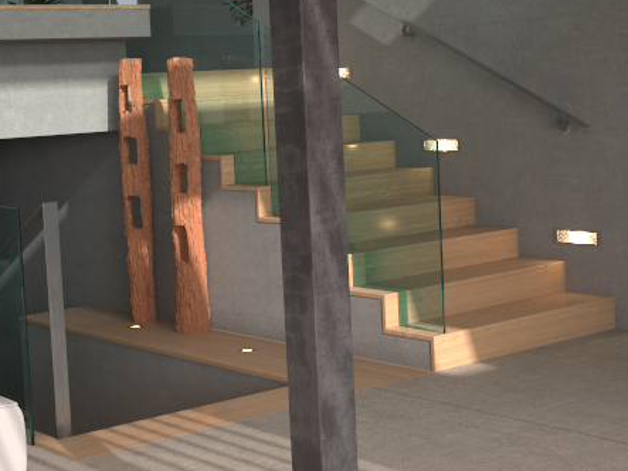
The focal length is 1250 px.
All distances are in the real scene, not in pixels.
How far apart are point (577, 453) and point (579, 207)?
8.65 ft

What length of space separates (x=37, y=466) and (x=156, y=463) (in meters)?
0.46

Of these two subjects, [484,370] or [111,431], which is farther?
[484,370]

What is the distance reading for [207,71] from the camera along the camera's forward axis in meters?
7.41

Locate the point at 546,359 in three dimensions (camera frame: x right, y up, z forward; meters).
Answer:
(1.14, -0.61, 6.35)

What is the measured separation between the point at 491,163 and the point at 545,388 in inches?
84.3

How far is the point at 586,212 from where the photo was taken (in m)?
7.14

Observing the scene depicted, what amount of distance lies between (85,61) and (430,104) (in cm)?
217

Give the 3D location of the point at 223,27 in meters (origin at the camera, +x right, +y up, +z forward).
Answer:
(-0.53, 1.21, 7.25)

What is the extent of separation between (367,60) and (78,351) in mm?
2667

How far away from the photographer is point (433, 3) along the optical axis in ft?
25.6

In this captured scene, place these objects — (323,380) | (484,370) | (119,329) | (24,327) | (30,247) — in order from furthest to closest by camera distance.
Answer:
(30,247) > (119,329) > (484,370) > (24,327) > (323,380)

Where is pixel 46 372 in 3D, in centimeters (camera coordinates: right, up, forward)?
(-173, -89, 800)

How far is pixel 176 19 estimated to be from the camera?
7586 millimetres

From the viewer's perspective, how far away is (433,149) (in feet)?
20.1

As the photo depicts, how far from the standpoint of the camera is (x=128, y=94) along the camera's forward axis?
792 cm

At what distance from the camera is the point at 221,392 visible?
6.57 metres

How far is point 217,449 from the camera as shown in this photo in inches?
195

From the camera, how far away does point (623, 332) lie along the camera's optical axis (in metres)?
6.95

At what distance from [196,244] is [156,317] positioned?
0.85 m

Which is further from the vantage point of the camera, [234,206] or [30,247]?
[30,247]

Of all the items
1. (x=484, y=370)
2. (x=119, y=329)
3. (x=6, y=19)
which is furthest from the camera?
(x=119, y=329)
